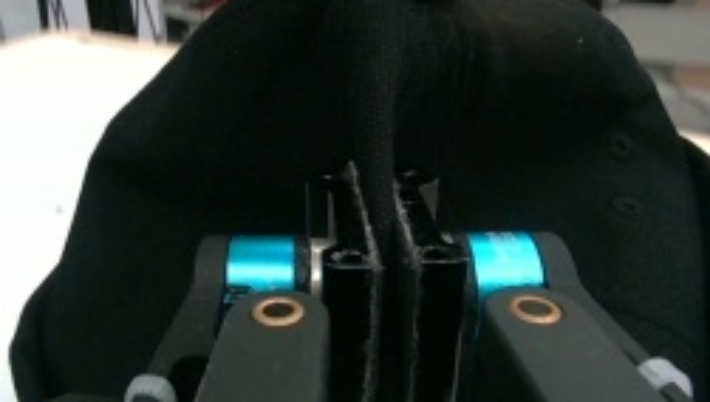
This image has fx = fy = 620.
Work out how far pixel column 258, row 55 is from the camera's viewpoint. I need it in inches.
Roughly 4.8 inches.
Okay, pixel column 15, row 151 versus the black cap located at column 493, row 117: which one's closer to the camera?
The black cap located at column 493, row 117.
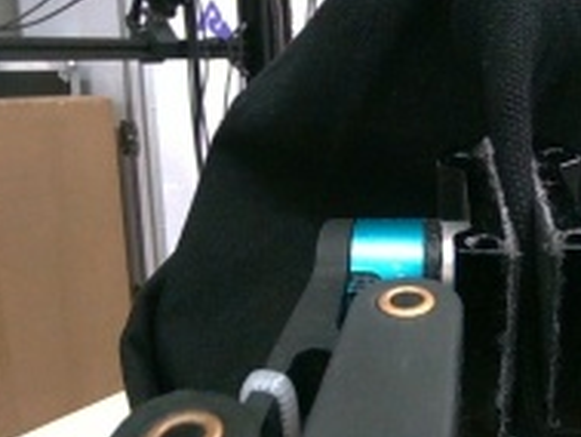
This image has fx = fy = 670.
Work out how far pixel column 115, row 164 is from the camera's viewpoint. I need it in inches.
Roughly 80.2 inches.
